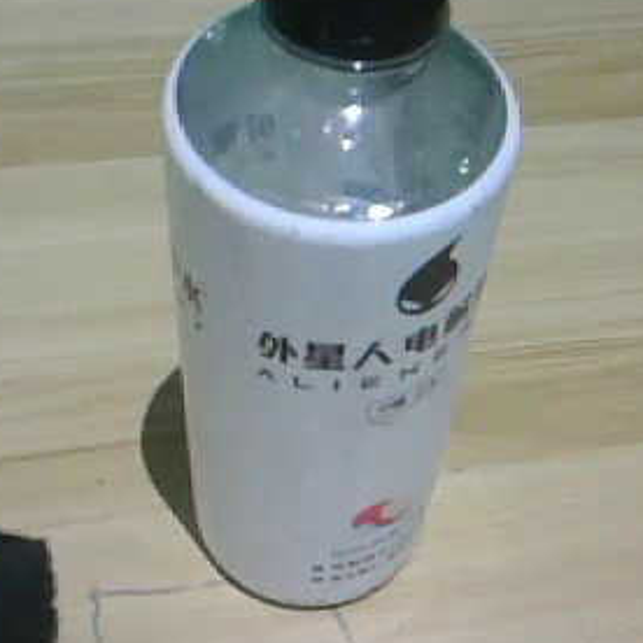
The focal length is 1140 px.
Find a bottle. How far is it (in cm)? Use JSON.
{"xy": [341, 320], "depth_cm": 20.6}
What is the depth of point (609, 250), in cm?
40.1
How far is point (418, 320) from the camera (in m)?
0.212
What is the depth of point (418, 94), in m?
0.194
